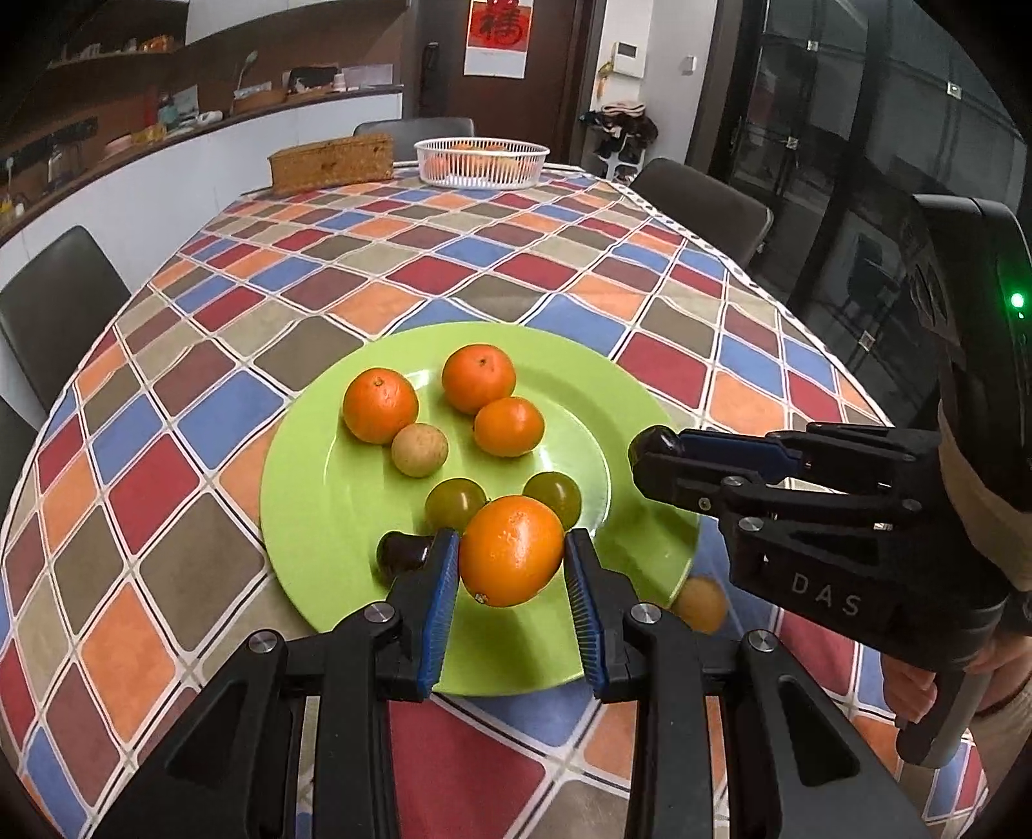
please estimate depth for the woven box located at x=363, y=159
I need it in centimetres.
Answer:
57.5 cm
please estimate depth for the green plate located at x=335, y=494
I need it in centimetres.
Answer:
17.0 cm
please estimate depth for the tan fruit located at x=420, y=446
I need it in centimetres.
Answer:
17.5 cm
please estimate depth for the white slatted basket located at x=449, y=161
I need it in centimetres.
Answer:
55.9 cm
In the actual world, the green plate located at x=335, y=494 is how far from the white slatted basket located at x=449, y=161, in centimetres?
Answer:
63.7 cm
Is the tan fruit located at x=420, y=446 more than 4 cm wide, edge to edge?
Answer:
No
